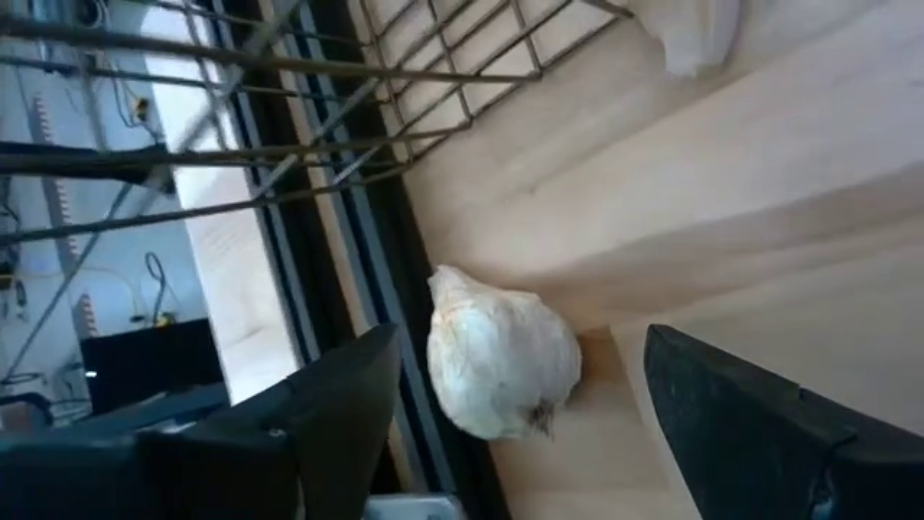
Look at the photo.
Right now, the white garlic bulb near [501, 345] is 6 millimeters from the gripper tips.
